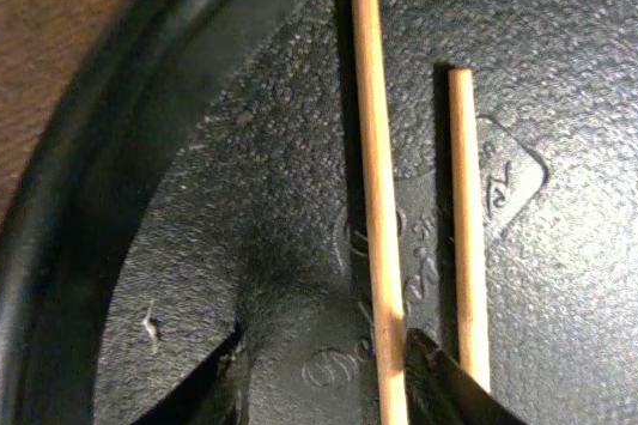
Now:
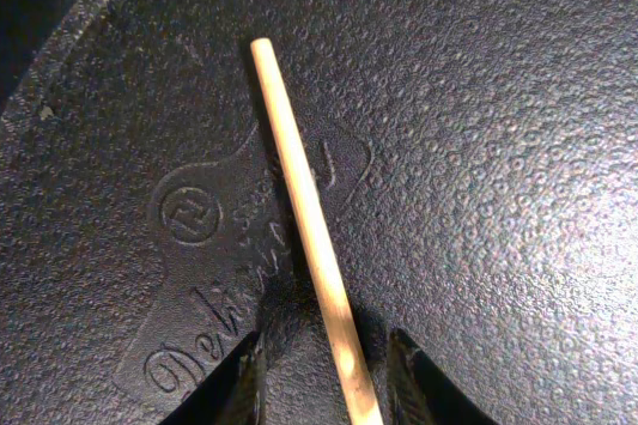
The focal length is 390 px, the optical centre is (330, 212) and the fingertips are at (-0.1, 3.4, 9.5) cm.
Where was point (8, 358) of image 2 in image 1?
[173, 360]
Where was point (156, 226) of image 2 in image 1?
[339, 238]
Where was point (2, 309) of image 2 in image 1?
[173, 316]
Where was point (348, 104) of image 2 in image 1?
[539, 130]
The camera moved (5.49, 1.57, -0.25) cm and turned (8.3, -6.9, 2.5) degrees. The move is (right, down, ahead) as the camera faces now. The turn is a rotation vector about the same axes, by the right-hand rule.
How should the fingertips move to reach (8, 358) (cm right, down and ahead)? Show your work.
Same point in image 1: (173, 360)
Lens distortion: small
Corrected for the turn = (173, 360) rotated by (-8.3, 6.9, -2.5) degrees = (225, 427)
Parallax in x = 225 - 8 = 217 px
Pixels from centre = 225 - 330 = -105 px
Depth = (focal length * move right - pixels from centre * move ahead) / parallax = (390 * 5.49 - (-105) * (-0.25)) / 217 = (2141.1 - 26.25) / 217 = 2114.85 / 217 = 9.7 cm
Right of the camera = (x - centre x) * depth / focal length = (8 - 330) * 9.7 / 390 = -8.0 cm
Down from the camera = (y - centre y) * depth / focal length = (358 - 212) * 9.7 / 390 = 3.6 cm
Offset = (right, down, depth) - fingertips = (-8.0, 3.6, 9.7) - (-0.1, 3.4, 9.5) = (-7.9, 0.2, 0.2) cm
Would closing now pinch that exact spot? no
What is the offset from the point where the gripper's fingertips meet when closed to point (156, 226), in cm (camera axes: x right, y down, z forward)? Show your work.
Same point in image 1: (339, 238)
Lens distortion: small
Corrected for the turn = (339, 238) rotated by (-8.3, 6.9, -2.5) degrees = (390, 295)
Parallax in x = 390 - 156 = 234 px
Pixels from centre = 390 - 330 = 60 px
Depth = (focal length * move right - pixels from centre * move ahead) / parallax = (390 * 5.49 - 60 * (-0.25)) / 234 = (2141.1 - (-15)) / 234 = 2156.1 / 234 = 9.2 cm
Right of the camera = (x - centre x) * depth / focal length = (156 - 330) * 9.2 / 390 = -4.1 cm
Down from the camera = (y - centre y) * depth / focal length = (226 - 212) * 9.2 / 390 = 0.3 cm
Offset = (right, down, depth) - fingertips = (-4.1, 0.3, 9.2) - (-0.1, 3.4, 9.5) = (-4.0, -3.1, -0.3) cm
Would closing now pinch that exact spot? no
